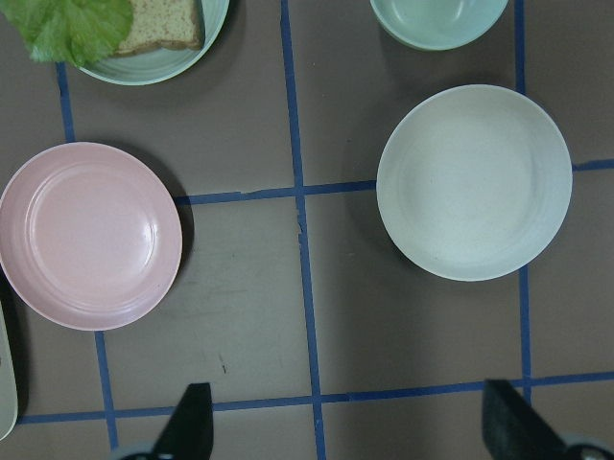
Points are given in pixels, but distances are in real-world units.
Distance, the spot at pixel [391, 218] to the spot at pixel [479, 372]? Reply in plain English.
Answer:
The straight-line distance between the spot at pixel [391, 218] and the spot at pixel [479, 372] is 0.207 m.
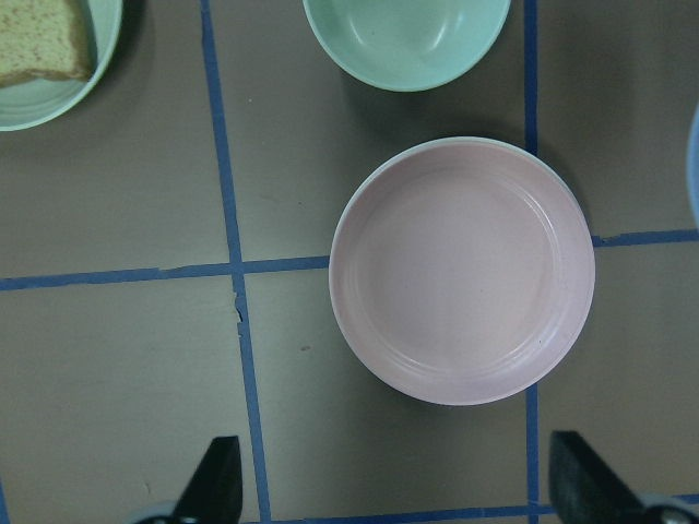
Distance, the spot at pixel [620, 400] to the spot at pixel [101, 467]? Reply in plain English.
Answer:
The straight-line distance between the spot at pixel [620, 400] and the spot at pixel [101, 467] is 0.460 m.
